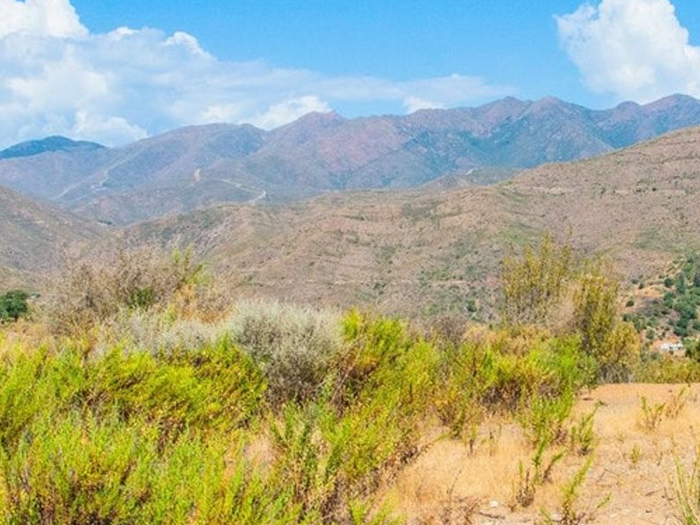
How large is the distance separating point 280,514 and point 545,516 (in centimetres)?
222

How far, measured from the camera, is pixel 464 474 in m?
8.26

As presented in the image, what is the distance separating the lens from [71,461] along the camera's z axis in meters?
4.65

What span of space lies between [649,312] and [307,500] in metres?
48.9

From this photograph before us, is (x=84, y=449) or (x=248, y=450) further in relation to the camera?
(x=248, y=450)

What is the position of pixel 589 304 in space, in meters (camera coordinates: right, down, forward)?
(6.37, 1.15, 21.06)

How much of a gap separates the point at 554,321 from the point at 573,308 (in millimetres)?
637

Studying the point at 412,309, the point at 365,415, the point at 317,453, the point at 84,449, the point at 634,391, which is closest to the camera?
the point at 84,449

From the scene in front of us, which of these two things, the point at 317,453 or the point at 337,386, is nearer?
the point at 317,453

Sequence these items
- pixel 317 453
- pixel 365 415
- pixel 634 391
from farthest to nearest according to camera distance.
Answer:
pixel 634 391 > pixel 365 415 > pixel 317 453

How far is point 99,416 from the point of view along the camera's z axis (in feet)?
25.4

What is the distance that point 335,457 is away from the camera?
21.1ft

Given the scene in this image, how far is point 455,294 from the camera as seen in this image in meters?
73.2

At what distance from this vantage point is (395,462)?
26.3ft

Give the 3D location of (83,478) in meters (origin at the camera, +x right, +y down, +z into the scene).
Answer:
(-1.29, 1.08, 4.57)

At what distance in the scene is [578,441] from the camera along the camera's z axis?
931cm

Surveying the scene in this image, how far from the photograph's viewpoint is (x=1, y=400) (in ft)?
21.3

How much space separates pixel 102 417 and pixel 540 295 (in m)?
16.2

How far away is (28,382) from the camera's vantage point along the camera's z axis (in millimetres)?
6899

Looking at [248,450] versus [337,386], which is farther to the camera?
[337,386]

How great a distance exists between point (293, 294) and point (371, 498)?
66.8 metres

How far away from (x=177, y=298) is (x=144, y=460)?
12721 millimetres

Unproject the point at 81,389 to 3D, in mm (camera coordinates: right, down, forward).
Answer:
(-2275, 1104, 7939)
